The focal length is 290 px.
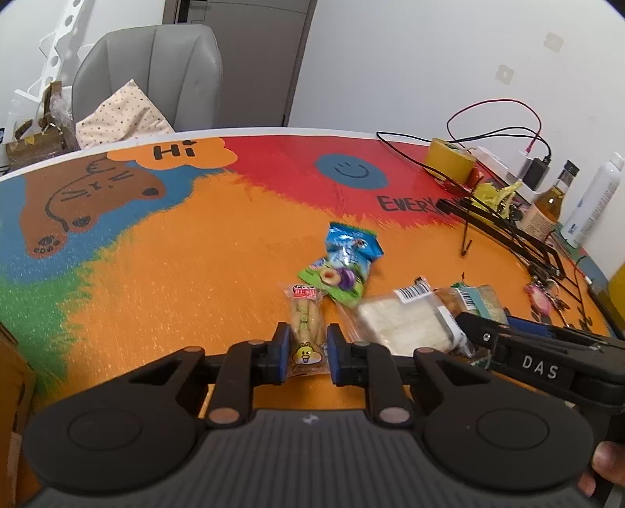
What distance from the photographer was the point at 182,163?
11.56 inches

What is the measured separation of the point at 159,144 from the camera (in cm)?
31.8

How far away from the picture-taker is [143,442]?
45 millimetres

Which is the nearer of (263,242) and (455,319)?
(455,319)

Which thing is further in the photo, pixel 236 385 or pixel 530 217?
pixel 530 217

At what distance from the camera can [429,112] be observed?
2.827ft

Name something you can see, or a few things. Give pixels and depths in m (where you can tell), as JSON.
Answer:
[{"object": "green fruit-candy pack", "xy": [336, 281], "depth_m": 0.196}, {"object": "colourful table", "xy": [195, 250], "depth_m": 0.209}, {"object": "white spray bottle", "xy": [594, 199]}, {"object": "blue pouch", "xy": [352, 250], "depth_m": 0.204}, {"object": "grey chair", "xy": [156, 78], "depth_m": 0.674}]

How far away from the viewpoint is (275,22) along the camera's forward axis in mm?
1318

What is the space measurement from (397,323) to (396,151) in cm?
37.5

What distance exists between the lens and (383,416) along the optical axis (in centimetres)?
6.0

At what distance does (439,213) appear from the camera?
0.34 metres

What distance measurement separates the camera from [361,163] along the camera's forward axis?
0.38 m

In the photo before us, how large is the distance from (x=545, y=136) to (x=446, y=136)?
0.35 meters

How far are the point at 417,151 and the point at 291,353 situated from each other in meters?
0.48

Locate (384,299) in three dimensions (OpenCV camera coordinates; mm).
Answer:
(47, 24, 178)

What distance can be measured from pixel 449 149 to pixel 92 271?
472 millimetres

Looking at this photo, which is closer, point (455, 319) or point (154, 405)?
point (154, 405)

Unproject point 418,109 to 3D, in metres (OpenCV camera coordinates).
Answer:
(0.393, -0.550, 0.903)
